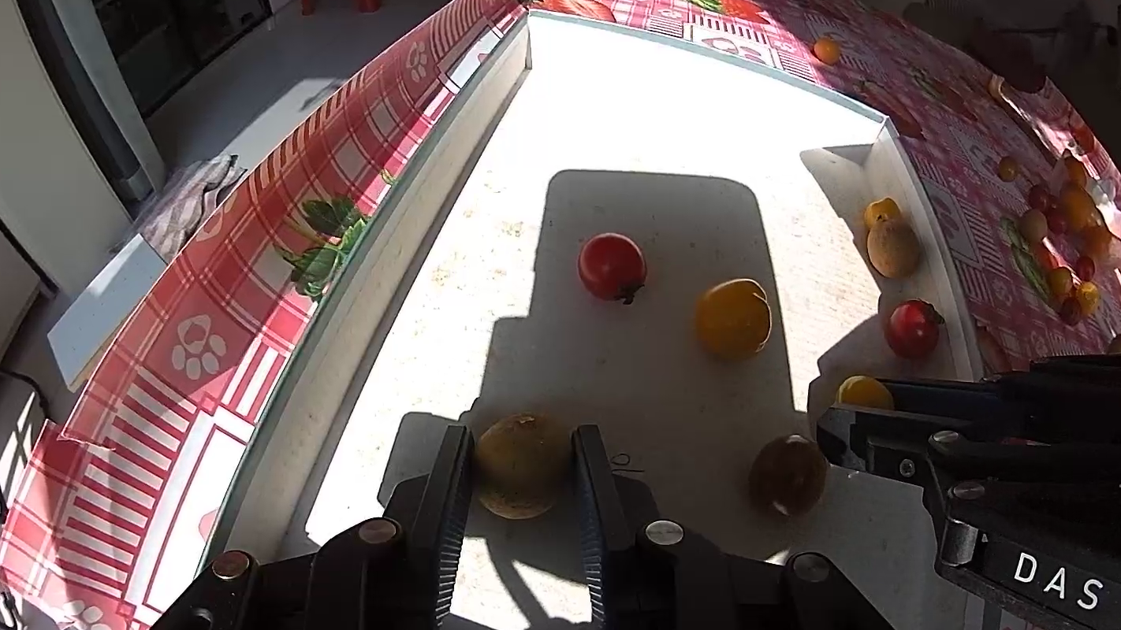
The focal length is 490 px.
For a robot that picked up the orange fruit @ (735,315), which way would it carry it to reach the brownish-green round fruit @ (524,450), left or right in the frame?
a) right b) left
Answer: b
With the brownish-green round fruit @ (524,450) as the reference, is the red tomato @ (612,269) down or up on screen?
a) up b) down
Answer: a
Hey, how would you shift the orange fruit @ (735,315) so it ends up where the red tomato @ (612,269) is? Use the camera's left/right, up/down and forward/back.
a) left 3.5 cm, then up 1.4 cm, then forward 1.1 cm b) right 3.5 cm, then up 1.4 cm, then forward 1.1 cm
Answer: a
